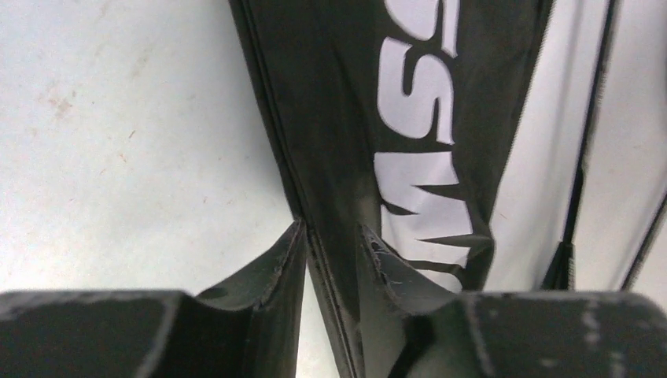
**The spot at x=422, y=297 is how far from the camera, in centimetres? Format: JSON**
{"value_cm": 7.2}

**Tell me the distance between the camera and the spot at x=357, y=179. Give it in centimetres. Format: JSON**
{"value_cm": 16.5}

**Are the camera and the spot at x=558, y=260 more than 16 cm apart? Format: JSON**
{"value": true}

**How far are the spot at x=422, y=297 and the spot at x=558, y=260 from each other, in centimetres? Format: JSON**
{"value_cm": 22.2}

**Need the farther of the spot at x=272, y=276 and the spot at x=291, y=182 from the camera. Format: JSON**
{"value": "spot at x=291, y=182"}

